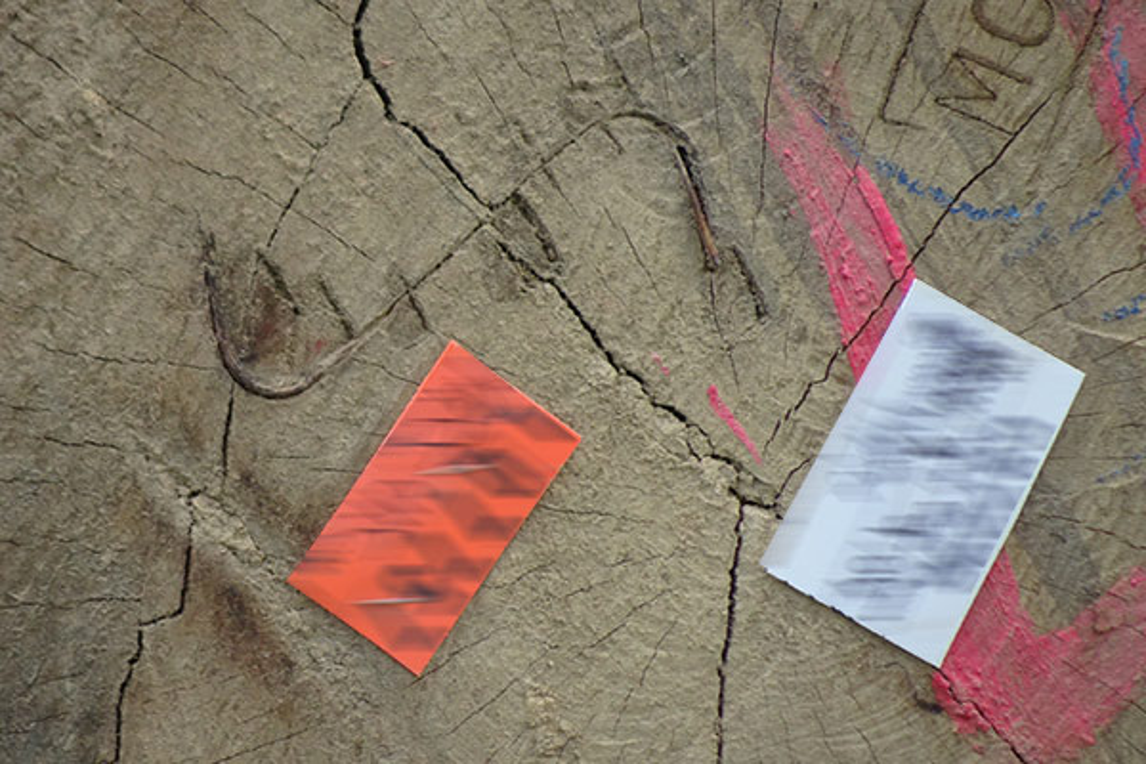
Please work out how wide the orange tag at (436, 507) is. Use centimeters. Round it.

4

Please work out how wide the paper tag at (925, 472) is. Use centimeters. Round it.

6

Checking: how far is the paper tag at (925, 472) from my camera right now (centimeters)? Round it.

38

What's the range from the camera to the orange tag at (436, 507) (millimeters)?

366

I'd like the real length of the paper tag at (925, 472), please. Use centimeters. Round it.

9

